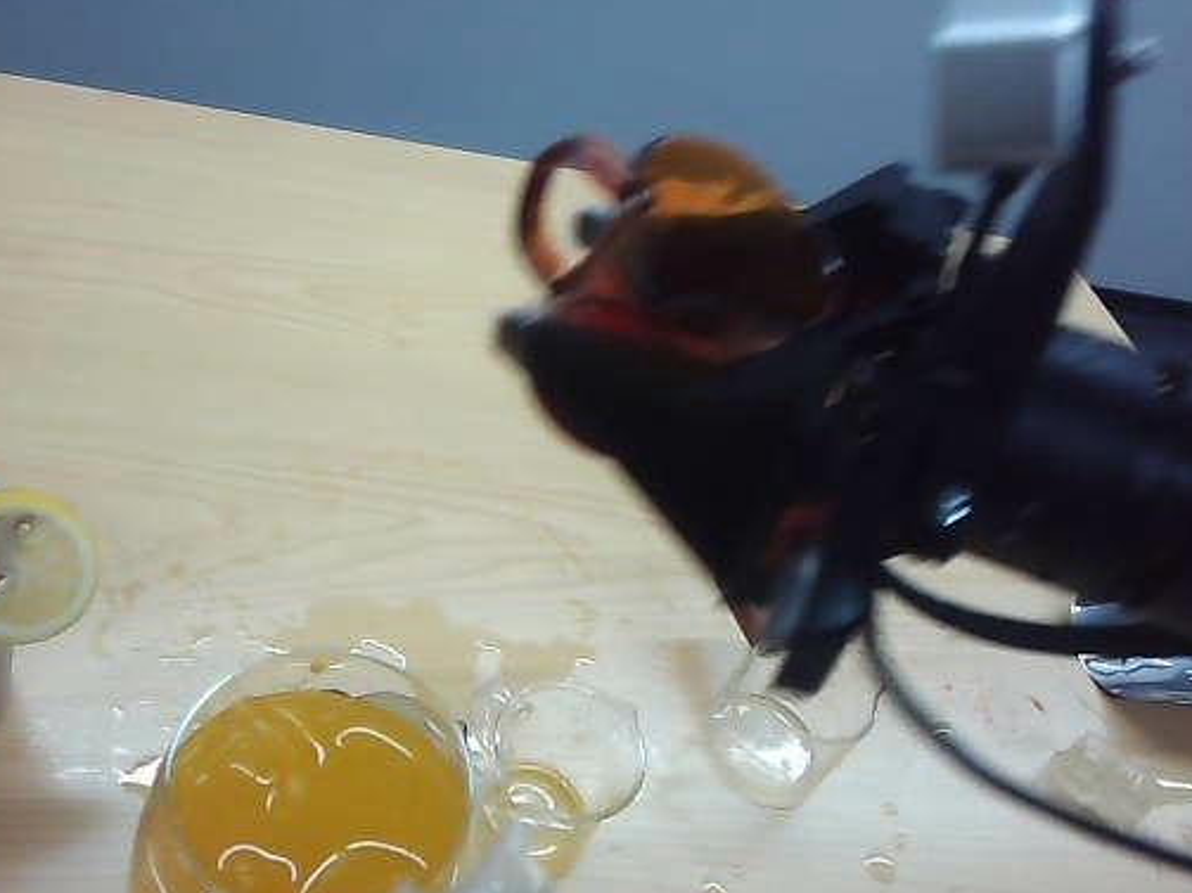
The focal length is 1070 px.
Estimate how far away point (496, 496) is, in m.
0.573
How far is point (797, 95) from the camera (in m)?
2.035
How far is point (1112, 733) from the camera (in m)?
0.572
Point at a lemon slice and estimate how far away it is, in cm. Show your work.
Location: (22, 538)
Endpoints: (11, 489), (11, 643)
Size in pixels = 643 - 489 = 154 px
Physical size: about 5.2 cm
Depth = focal length * physical size / size in pixels = 1070 * 5.2 / 154 = 36.1 cm
